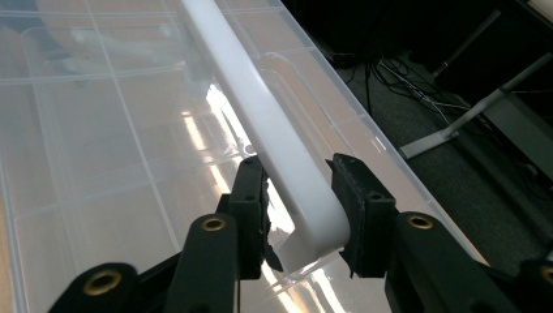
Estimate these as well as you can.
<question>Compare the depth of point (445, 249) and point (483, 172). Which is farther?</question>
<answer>point (483, 172)</answer>
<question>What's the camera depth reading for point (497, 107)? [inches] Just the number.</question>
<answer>51</answer>
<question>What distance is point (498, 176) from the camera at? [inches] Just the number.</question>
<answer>60</answer>
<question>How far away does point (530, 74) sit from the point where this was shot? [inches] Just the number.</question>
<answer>45</answer>
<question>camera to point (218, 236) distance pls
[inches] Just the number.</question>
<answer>3</answer>
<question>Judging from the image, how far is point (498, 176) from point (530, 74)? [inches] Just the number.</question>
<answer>24</answer>
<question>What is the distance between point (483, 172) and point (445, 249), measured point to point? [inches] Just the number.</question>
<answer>71</answer>
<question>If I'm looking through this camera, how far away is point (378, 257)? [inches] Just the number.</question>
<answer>3</answer>
